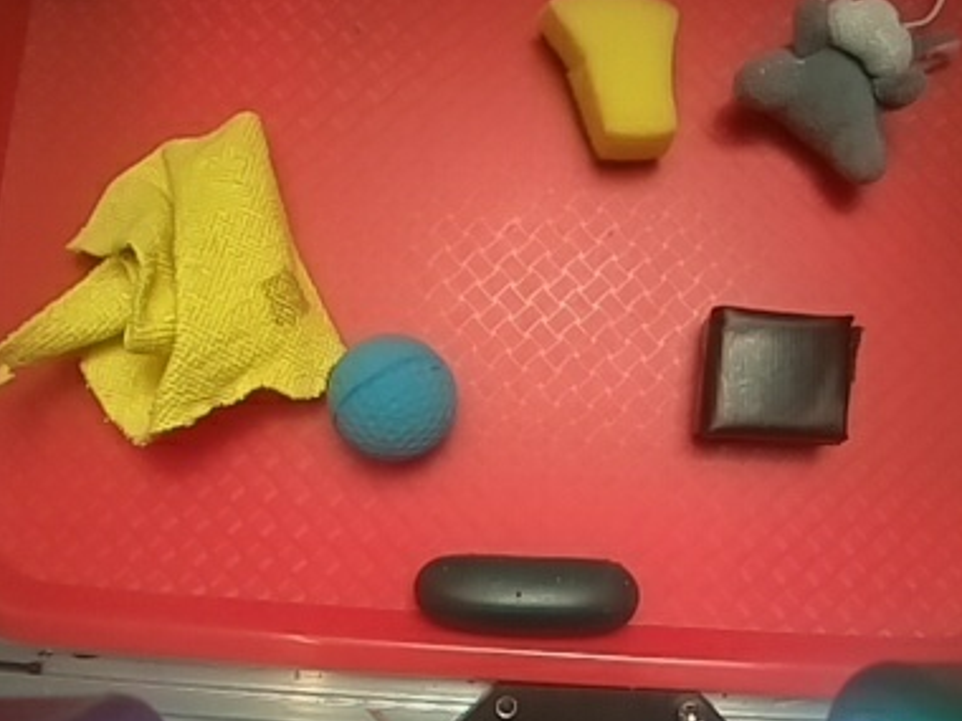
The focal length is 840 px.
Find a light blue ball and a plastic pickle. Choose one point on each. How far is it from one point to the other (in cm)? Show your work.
Light blue ball: at (393, 400), depth ≈ 25.4 cm
Plastic pickle: at (530, 595), depth ≈ 26.2 cm
Difference across the image ≈ 7.4 cm
Depth difference = 26.2 − 25.4 = 0.8 cm
Straight-line distance = √(difference across the image² + depth difference²) = √(7.4² + 0.8²) = 7.4 cm
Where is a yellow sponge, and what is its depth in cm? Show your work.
Position in the image: (616, 64)
Opposite edges: (565, 74), (674, 74)
Span in the image = 674 − 565 = 109 px
True span ≈ 3.7 cm
Depth = focal length × true span / span in the image = 840 × 3.7 / 109 = 28.5 cm
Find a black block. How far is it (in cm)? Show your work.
Position in the image: (778, 373)
Opposite edges: (704, 372), (851, 381)
Span in the image = √((851 − 704)² + (381 − 372)²) = 147 px
True span ≈ 4.7 cm
Depth = focal length × true span / span in the image = 840 × 4.7 / 147 = 26.9 cm
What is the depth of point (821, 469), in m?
0.281
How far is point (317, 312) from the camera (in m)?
0.282
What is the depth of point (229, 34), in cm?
30.3
